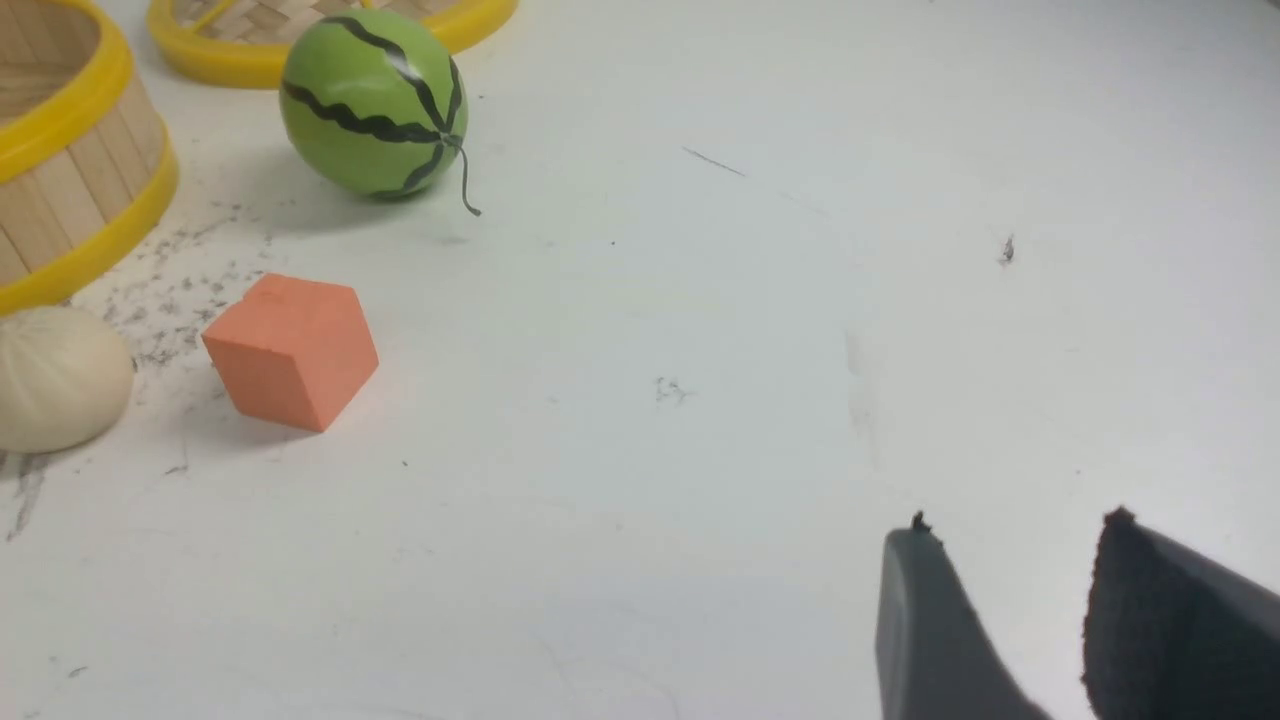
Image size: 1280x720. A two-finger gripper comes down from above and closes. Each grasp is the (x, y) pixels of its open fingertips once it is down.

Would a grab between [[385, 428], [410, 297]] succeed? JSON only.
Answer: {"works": false, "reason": "slips"}

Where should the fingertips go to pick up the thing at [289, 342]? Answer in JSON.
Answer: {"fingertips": [[260, 434], [371, 320]]}

